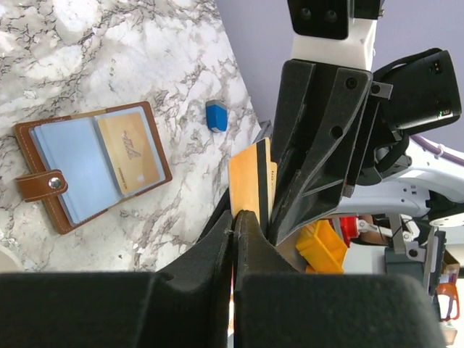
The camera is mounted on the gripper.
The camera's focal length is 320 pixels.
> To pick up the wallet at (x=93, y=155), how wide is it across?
0.103 m
